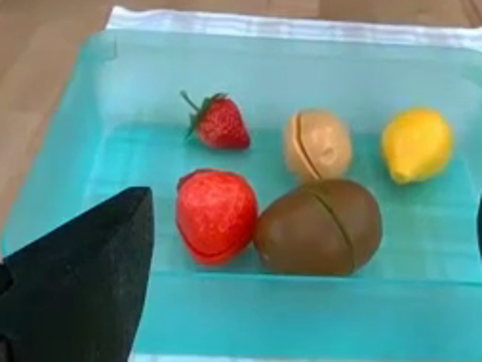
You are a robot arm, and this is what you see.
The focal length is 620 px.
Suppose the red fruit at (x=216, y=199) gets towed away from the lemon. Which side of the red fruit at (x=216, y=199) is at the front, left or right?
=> left
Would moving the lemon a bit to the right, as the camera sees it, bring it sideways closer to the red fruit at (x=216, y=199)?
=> no
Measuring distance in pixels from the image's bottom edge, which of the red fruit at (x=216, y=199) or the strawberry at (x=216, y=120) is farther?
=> the strawberry
